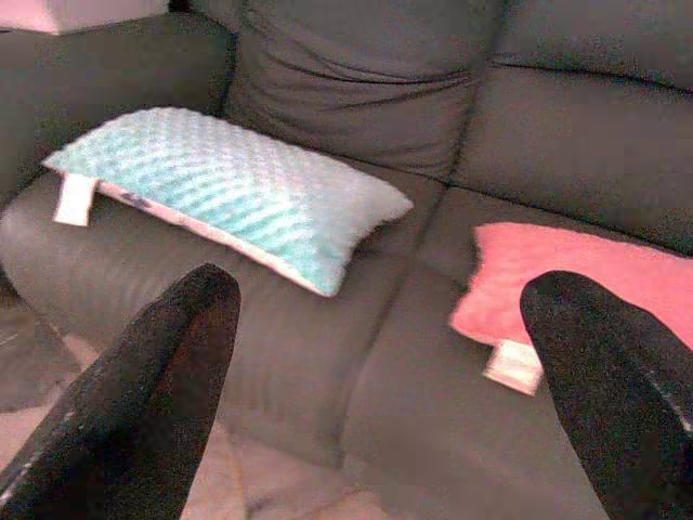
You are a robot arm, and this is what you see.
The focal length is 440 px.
The distance between the lens and pixel (339, 204) is 53.3 centimetres.
A straight line from pixel (653, 408) to pixel (197, 78) would be 96.2 centimetres long.
Between pixel (204, 366) and pixel (197, 78), the one more in the foreground is pixel (204, 366).
Relative to the camera, pixel (149, 346) sits at a depth of 6.6 centimetres.
